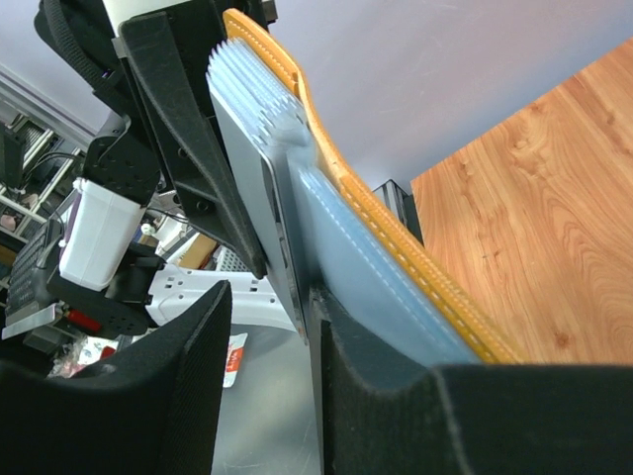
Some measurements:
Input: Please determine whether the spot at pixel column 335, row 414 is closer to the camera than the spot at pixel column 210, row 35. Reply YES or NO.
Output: YES
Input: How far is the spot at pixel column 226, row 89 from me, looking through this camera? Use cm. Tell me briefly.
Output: Depth: 12.4 cm.
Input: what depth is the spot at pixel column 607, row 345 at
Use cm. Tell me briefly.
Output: The depth is 38.6 cm.
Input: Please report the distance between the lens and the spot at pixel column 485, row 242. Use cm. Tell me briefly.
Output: I'd say 54.0 cm.
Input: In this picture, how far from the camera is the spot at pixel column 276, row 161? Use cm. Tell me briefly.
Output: Roughly 10.7 cm.
